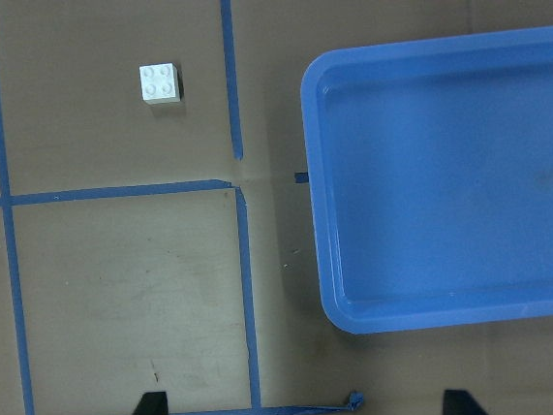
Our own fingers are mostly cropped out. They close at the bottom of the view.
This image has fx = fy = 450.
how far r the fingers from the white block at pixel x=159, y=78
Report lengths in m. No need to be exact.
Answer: 0.36 m.
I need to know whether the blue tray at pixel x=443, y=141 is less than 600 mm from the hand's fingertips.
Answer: Yep.
